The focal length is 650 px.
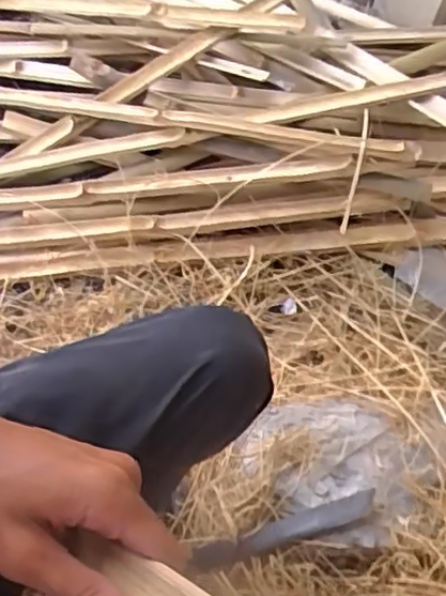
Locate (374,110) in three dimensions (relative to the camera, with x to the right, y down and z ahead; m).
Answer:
(0.242, -0.299, 1.079)

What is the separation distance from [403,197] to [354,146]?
0.11 m

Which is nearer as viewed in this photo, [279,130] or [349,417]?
[349,417]

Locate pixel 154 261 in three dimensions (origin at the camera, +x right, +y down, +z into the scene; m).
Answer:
(-0.106, -0.056, 1.007)

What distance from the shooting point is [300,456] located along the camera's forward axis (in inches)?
32.70

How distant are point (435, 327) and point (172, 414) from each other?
608mm

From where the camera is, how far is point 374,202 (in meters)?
1.04

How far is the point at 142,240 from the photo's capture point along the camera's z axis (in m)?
1.02

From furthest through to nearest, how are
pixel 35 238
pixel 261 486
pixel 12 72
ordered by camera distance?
pixel 12 72 → pixel 35 238 → pixel 261 486

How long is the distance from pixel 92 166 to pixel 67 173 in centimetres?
4.2

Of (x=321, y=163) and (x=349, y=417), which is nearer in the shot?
(x=349, y=417)

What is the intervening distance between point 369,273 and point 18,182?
0.58 meters

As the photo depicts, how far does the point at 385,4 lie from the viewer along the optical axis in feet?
4.29

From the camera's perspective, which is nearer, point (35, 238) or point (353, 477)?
point (353, 477)

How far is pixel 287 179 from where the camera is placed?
1053 millimetres

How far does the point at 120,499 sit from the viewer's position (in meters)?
0.30

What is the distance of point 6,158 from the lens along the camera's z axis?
1.06m

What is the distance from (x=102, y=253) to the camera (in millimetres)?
1011

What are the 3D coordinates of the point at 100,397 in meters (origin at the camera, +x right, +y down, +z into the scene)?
(-0.100, 0.081, 0.523)

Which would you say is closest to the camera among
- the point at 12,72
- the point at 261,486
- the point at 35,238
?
the point at 261,486

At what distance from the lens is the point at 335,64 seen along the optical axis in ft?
3.69

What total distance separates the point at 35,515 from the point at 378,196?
854 millimetres

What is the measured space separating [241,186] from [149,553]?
0.80 meters
